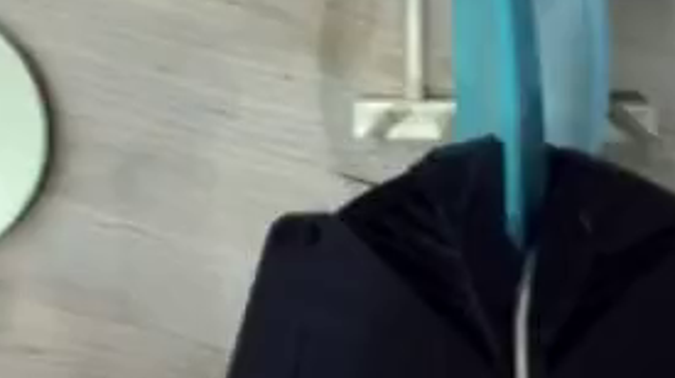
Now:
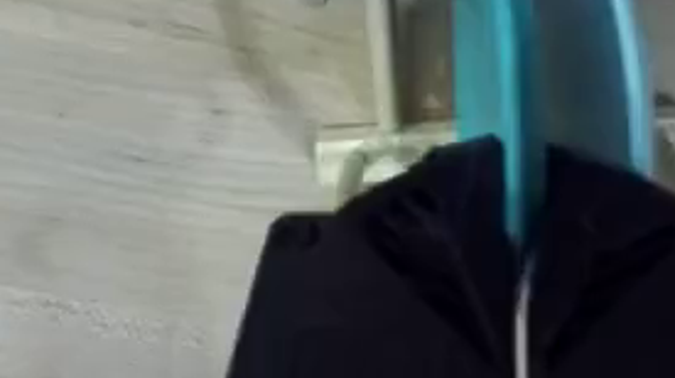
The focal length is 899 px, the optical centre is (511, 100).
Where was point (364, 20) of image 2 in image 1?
[404, 9]
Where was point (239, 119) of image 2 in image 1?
[302, 85]
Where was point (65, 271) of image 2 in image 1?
[147, 201]
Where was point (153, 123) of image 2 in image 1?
[234, 84]
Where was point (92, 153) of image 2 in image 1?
[183, 104]
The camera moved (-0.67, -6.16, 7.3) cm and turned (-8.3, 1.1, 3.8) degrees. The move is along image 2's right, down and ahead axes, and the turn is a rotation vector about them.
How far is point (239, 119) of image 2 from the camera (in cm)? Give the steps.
In image 1: (302, 85)
Lens distortion: small
Corrected for the turn = (302, 85) rotated by (8.3, -1.1, -3.8) degrees = (276, -32)
Parallax in y = -32 - 119 = -151 px
Pixels from centre = -32 - 100 = -132 px
Depth = (focal length * move down - pixels from centre * move ahead) / parallax = (899 * (-6.16) - (-132) * 7.3) / (-151) = (-5537.84 - (-963.6)) / (-151) = -4574.24 / (-151) = 30.3 cm
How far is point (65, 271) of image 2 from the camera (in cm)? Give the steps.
In image 1: (147, 201)
Lens distortion: small
Corrected for the turn = (147, 201) rotated by (8.3, -1.1, -3.8) degrees = (133, 95)
Parallax in y = 95 - 271 = -176 px
Pixels from centre = 95 - 100 = -5 px
Depth = (focal length * move down - pixels from centre * move ahead) / parallax = (899 * (-6.16) - (-5) * 7.3) / (-176) = (-5537.84 - (-36.5)) / (-176) = -5501.34 / (-176) = 31.3 cm
